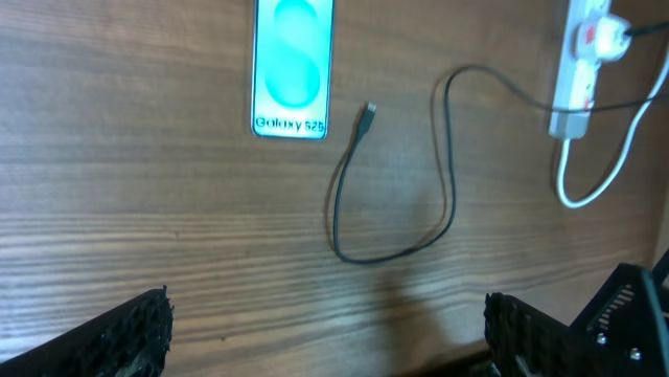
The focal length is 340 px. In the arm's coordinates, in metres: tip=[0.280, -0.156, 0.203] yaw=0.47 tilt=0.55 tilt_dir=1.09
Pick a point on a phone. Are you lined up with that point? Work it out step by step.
Phone: pixel (294, 21)
Going straight down, the gripper lands at: (219, 193)
Error right in the image ≈ 0.064 m
Error up in the image ≈ 0.147 m
Image right, in the arm's axes = (cos(yaw), sin(yaw)) = (cos(0.47), sin(0.47)) = (0.892, 0.453)
Image up, in the arm's axes = (-sin(yaw), cos(yaw)) = (-0.453, 0.892)
Move = error right × image right + error up × image up = 0.064 × (0.892, 0.453) + 0.147 × (-0.453, 0.892) = (-0.010, 0.160) m
New position = tip + move = (0.280, -0.156) + (-0.010, 0.160) = (0.270, 0.004) m
Distance to move = √((-0.010)² + 0.160²) = 0.160 m
Lined up (within 0.02 m)? 0.160 ≥ 0.02, so no
